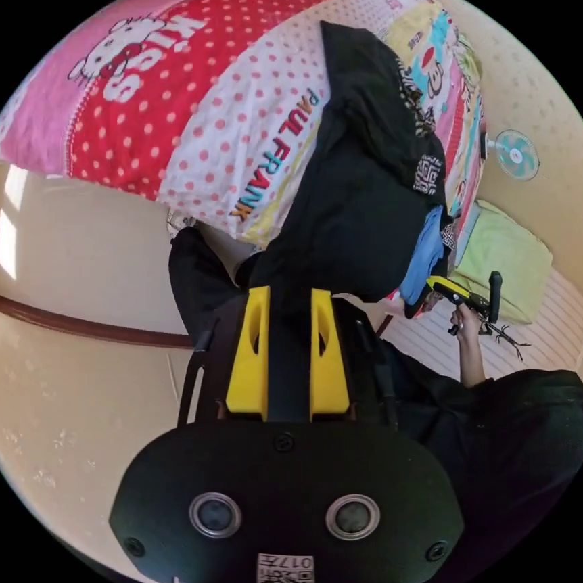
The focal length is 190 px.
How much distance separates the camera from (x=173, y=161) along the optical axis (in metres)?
0.11

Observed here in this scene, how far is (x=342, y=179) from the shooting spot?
0.20 meters

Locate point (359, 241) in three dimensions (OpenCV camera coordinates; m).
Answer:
(0.101, -0.074, 0.269)

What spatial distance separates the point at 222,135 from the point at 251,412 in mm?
175

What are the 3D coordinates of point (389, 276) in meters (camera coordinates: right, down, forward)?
(0.205, -0.031, 0.367)

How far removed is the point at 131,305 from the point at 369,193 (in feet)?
2.75

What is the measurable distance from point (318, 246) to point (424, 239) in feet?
1.30

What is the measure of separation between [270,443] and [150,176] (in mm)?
181

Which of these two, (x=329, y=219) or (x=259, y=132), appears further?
(x=329, y=219)

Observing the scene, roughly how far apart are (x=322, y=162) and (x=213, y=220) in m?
0.13

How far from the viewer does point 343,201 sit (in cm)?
21.9

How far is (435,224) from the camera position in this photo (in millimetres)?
453

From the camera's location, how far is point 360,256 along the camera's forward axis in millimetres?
288

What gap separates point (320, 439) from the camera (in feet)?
0.15

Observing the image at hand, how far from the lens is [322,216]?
0.21 m

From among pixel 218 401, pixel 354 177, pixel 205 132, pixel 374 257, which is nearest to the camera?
pixel 218 401

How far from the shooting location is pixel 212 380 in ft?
0.23

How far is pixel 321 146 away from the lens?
0.15 m

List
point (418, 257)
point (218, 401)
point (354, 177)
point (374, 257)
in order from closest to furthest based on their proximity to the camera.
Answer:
point (218, 401) < point (354, 177) < point (374, 257) < point (418, 257)

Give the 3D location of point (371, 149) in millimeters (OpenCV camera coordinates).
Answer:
(104, -186, 196)

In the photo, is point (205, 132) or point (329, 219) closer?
point (205, 132)

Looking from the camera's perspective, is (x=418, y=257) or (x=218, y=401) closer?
(x=218, y=401)

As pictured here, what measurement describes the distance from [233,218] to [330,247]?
0.13 m
